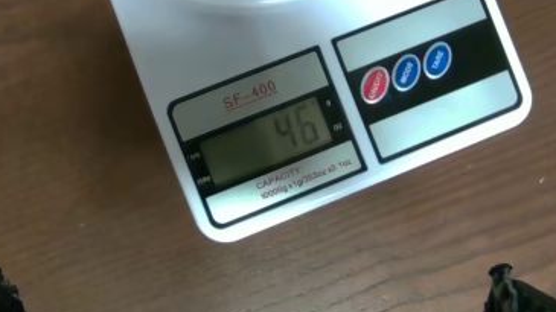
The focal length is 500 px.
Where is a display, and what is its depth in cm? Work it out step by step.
Position in the image: (287, 133)
Edge pixels: (208, 165), (323, 119)
Size in the image = √((323 − 208)² + (165 − 119)²) = 124 px
True size ≈ 5.1 cm
Distance = focal length × true size / size in the image = 500 × 5.1 / 124 = 20.6 cm
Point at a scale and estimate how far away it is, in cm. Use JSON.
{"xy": [328, 63], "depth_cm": 20.7}
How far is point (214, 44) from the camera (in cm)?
20.3
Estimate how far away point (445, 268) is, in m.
0.215
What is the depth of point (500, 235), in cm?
21.7
